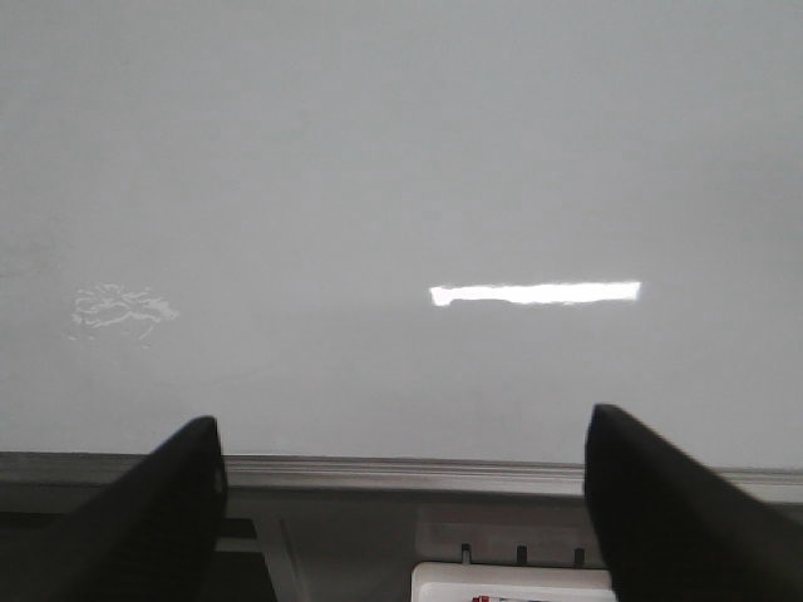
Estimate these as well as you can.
**If the gripper moves 0.6 m in the direction it points, is it still short of the rail before bare whiteboard at pixel (402, 163), or not?**
No.

**up or down, gripper frame, gripper line to the rail before bare whiteboard at pixel (402, 163), how far
Report lengths in m.**
up by 0.014

